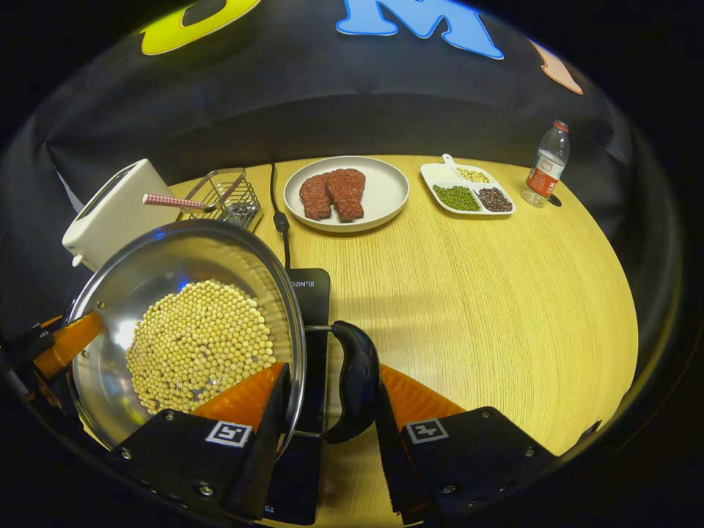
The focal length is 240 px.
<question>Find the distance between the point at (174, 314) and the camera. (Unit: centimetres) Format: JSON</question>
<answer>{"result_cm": 18.5}</answer>
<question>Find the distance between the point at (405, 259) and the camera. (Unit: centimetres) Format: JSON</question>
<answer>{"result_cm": 32.3}</answer>
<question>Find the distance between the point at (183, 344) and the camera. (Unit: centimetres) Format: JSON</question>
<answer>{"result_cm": 16.6}</answer>
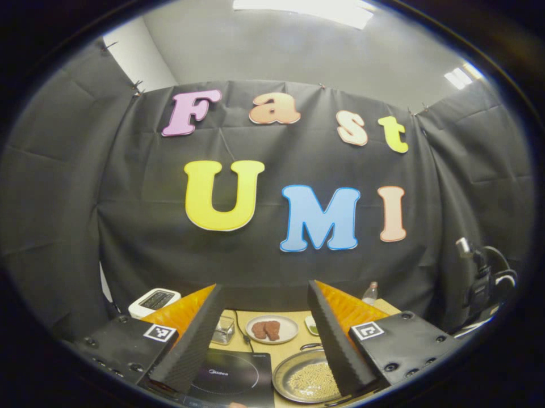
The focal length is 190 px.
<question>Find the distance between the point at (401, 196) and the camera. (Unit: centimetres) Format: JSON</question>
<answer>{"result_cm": 82.1}</answer>
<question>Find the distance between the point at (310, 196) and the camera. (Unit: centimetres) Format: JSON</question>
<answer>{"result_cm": 78.5}</answer>
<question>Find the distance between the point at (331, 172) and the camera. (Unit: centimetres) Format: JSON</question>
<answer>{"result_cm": 81.5}</answer>
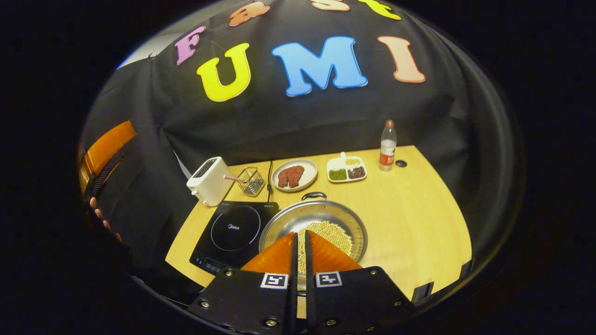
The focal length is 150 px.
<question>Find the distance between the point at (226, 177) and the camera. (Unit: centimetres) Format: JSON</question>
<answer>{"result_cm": 50.9}</answer>
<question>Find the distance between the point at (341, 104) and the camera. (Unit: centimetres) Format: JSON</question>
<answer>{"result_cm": 54.0}</answer>
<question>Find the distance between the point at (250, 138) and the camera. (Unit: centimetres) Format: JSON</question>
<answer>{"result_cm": 69.6}</answer>
